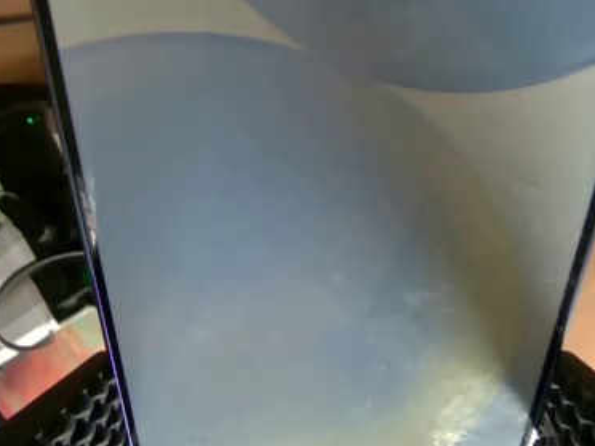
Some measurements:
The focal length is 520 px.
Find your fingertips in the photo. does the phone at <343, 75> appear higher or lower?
higher

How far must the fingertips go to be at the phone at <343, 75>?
approximately 2.3 in

